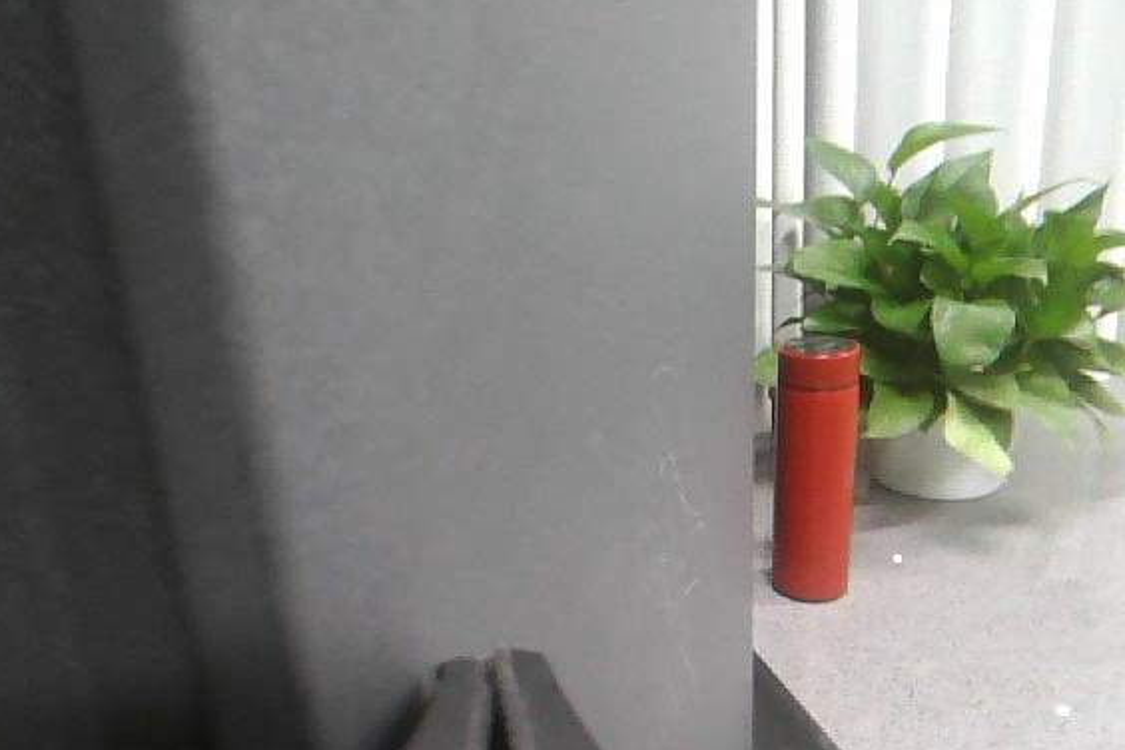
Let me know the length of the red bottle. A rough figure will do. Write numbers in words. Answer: Twenty-three centimetres
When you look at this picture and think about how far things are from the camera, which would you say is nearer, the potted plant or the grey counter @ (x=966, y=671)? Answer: The grey counter
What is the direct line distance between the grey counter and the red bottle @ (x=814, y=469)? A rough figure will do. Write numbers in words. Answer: Nineteen centimetres
